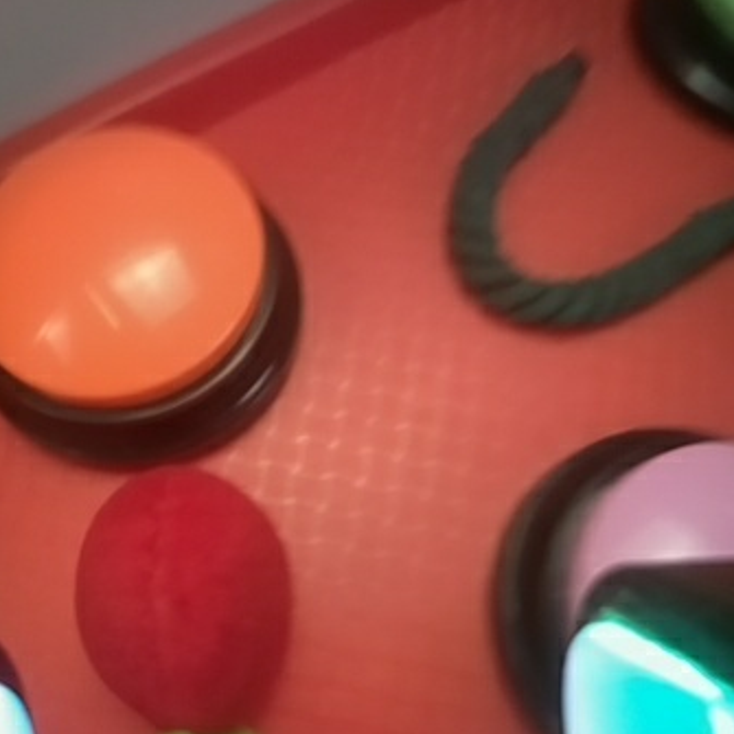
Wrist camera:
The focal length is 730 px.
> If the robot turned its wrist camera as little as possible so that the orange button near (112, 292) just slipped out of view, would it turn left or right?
right
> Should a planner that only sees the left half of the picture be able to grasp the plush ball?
yes
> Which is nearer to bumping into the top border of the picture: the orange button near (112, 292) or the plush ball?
the orange button
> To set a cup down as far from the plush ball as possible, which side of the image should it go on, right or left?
right
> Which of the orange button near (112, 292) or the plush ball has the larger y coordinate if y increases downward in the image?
the plush ball
